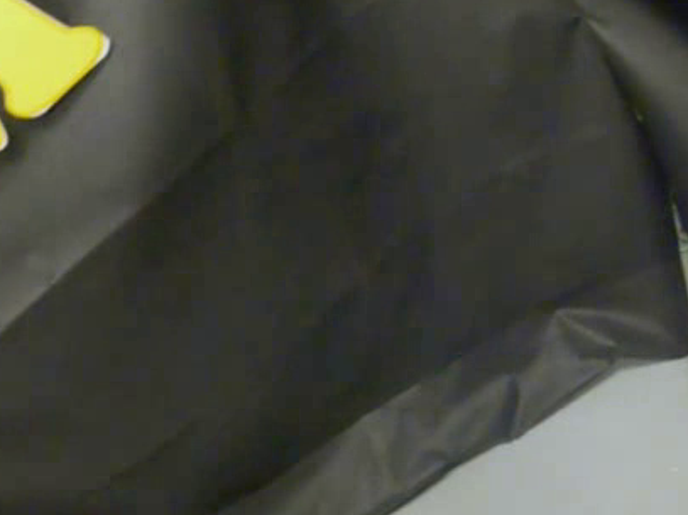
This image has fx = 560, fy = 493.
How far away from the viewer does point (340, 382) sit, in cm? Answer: About 91.9 centimeters
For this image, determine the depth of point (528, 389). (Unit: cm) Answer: About 107.4 centimeters
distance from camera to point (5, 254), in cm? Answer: About 57.3 centimeters
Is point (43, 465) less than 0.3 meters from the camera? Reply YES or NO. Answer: NO
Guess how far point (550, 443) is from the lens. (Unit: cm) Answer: About 102.8 centimeters
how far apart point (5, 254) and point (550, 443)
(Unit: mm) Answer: About 1062 millimeters
